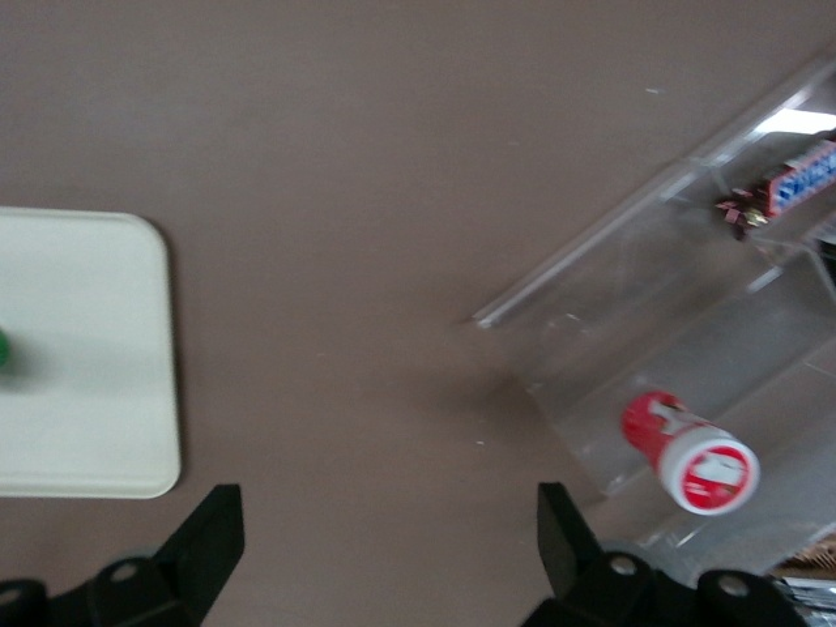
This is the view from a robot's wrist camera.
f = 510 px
For a 1.1 inches opening, is the red-and-white lidded bottle @ (x=689, y=453) narrow enough? Yes or no?
=> No
